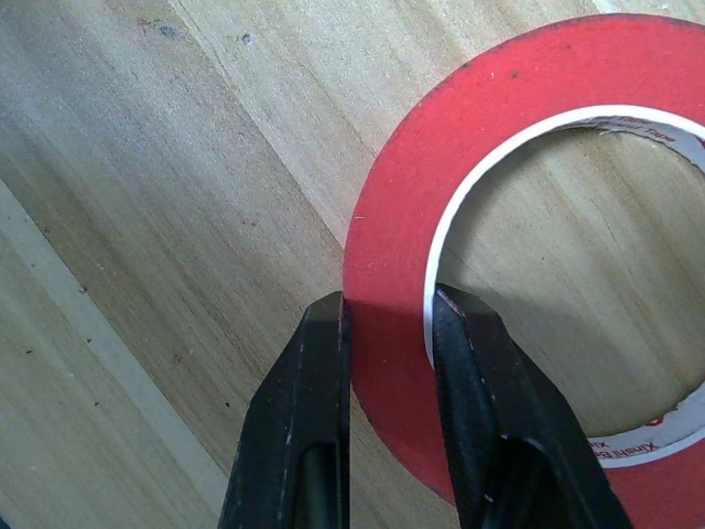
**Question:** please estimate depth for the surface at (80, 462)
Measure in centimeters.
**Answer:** 11.4cm or so.

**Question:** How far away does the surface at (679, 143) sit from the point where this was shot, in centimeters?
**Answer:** About 9.9cm.

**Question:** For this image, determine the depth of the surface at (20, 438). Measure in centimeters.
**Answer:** Estimated at 11.4cm.

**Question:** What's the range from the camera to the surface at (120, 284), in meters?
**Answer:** The depth is 0.110m.

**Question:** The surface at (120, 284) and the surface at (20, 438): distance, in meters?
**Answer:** It's about 0.051m.

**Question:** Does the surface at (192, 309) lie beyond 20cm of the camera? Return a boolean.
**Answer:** False

